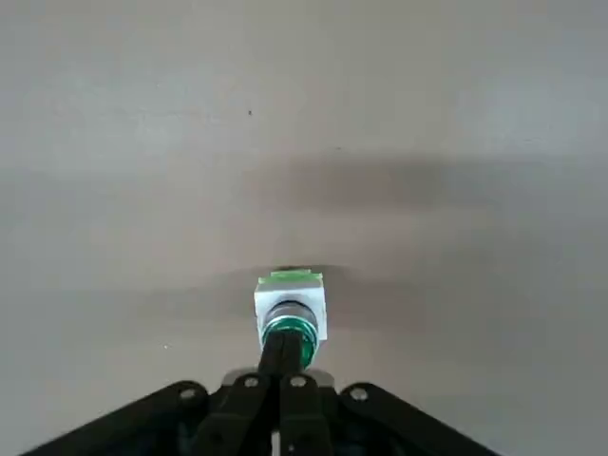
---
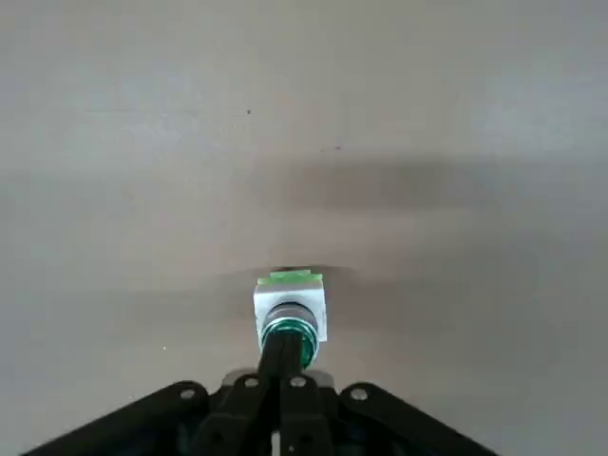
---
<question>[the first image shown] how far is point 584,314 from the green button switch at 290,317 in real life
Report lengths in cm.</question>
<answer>~20.4 centimetres</answer>
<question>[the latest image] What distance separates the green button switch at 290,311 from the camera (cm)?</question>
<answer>~17.9 centimetres</answer>
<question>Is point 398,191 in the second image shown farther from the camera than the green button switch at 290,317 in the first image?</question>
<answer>Yes</answer>
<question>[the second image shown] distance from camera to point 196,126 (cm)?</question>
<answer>~21.2 centimetres</answer>
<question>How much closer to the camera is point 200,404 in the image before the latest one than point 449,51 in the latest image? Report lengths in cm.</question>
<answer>10.4 centimetres</answer>
